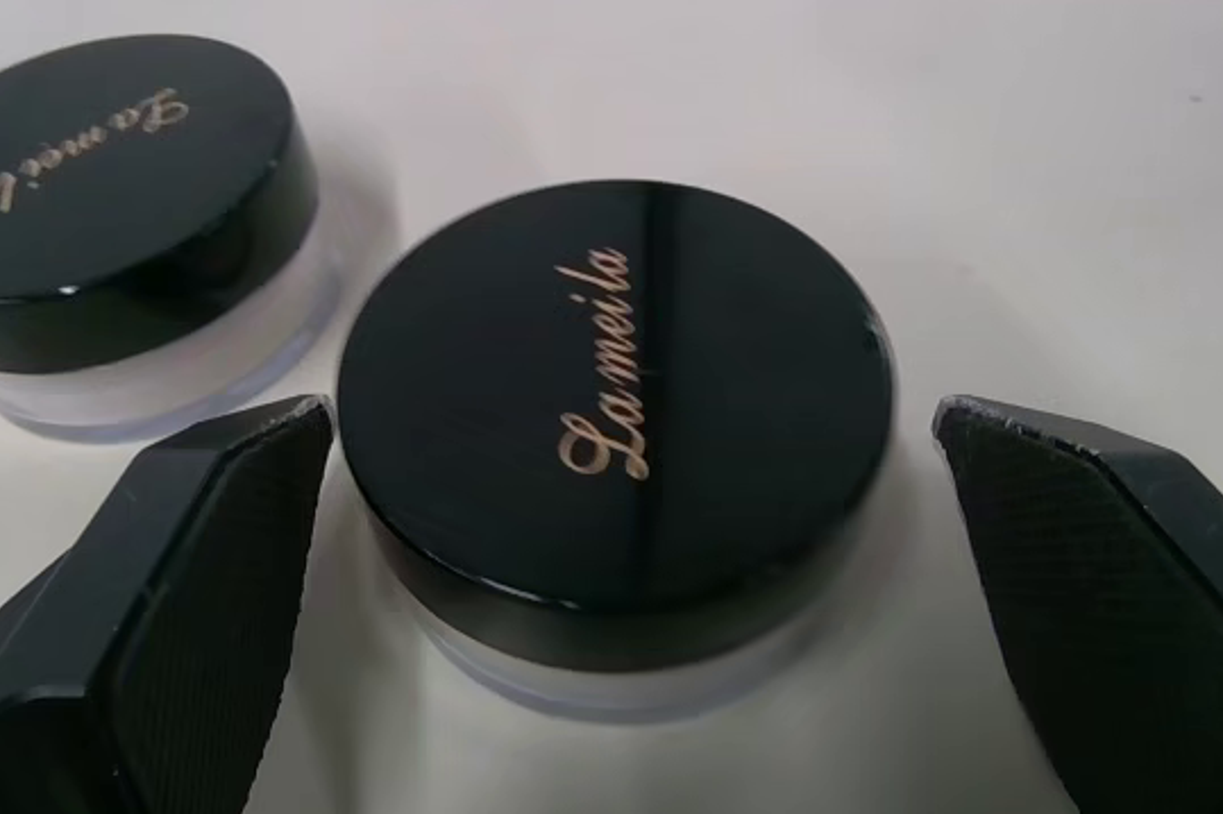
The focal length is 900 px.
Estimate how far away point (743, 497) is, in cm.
7.2
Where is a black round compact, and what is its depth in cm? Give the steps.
Pixel: (616, 386)
Opposite edges: (350, 342), (851, 536)
Size in the image = √((851 - 350)² + (536 - 342)²) = 537 px
Actual size ≈ 4.8 cm
Distance from the camera = focal length × actual size / size in the image = 900 × 4.8 / 537 = 8.0 cm
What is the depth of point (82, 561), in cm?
6.1
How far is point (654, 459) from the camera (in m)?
0.075
